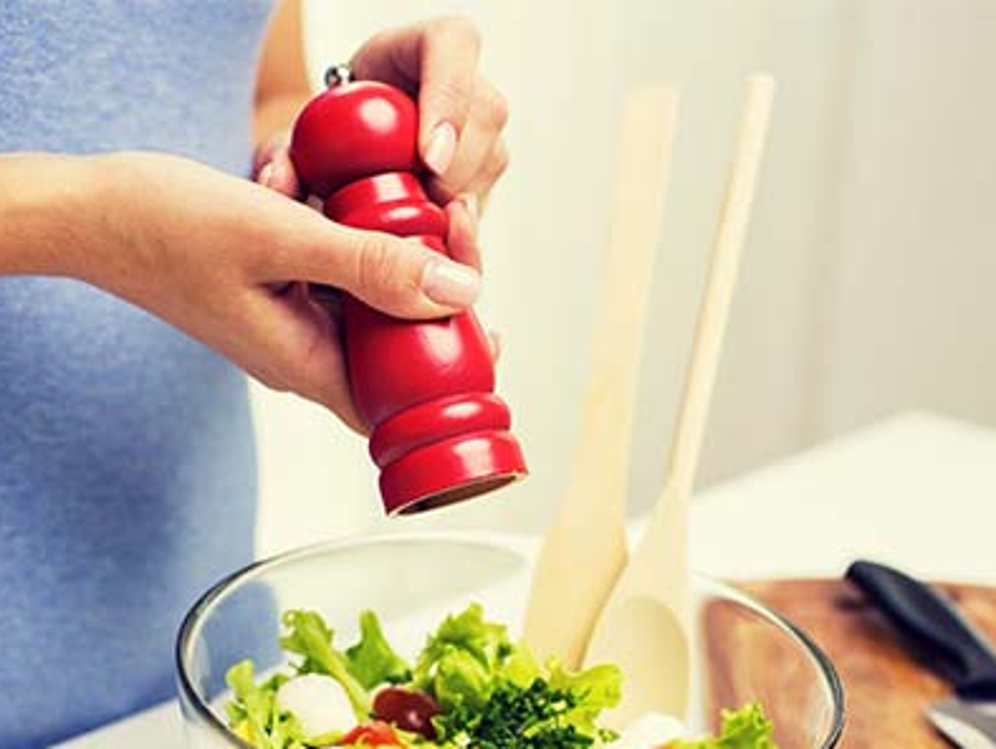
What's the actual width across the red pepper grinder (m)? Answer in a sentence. The red pepper grinder measures 0.04 metres across.
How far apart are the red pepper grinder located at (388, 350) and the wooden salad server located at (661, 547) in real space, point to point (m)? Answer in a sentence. Going straight from the red pepper grinder located at (388, 350) to the wooden salad server located at (661, 547) covers 0.18 metres.
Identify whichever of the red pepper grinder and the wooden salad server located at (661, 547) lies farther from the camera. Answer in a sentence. Between the wooden salad server located at (661, 547) and the red pepper grinder, the one that lies farther from the camera is the wooden salad server.
